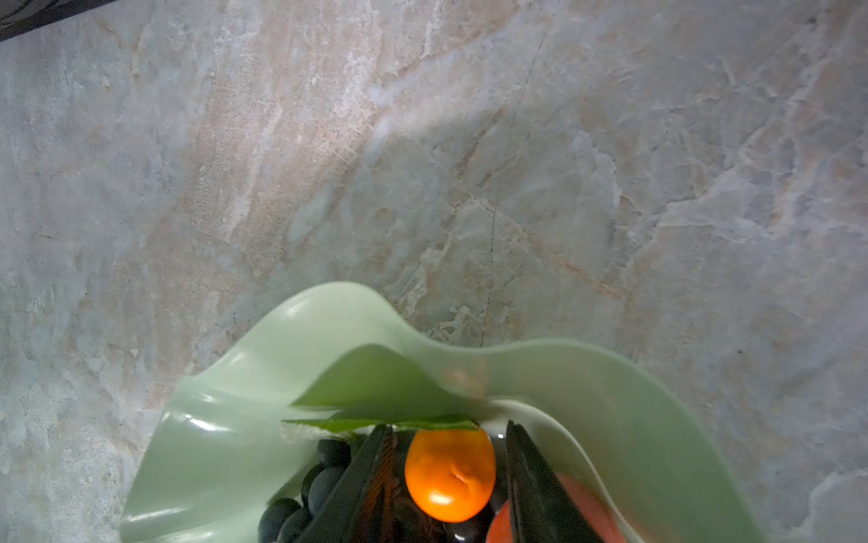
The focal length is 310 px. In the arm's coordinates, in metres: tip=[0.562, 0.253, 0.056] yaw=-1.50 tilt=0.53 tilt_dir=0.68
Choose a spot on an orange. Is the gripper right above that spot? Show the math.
Orange: at (450, 468)
Going straight down, the gripper lands at: (452, 424)
Error right in the image ~ 0.000 m
Error up in the image ~ -0.012 m
Image right, in the arm's axes = (cos(yaw), sin(yaw)) = (cos(-1.50), sin(-1.50)) = (0.071, -0.997)
Image up, in the arm's axes = (-sin(yaw), cos(yaw)) = (0.997, 0.071)
Move = error right * image right + error up * image up = 0.000 * (0.071, -0.997) + (-0.012) * (0.997, 0.071) = (-0.012, -0.001) m
Target = tip + move = (0.562, 0.253) + (-0.012, -0.001) = (0.550, 0.252) m
Length of the move = sqrt((-0.012)**2 + (-0.001)**2) = 0.012 m
Lined up (within 0.02 m)? 0.012 < 0.02, so yes
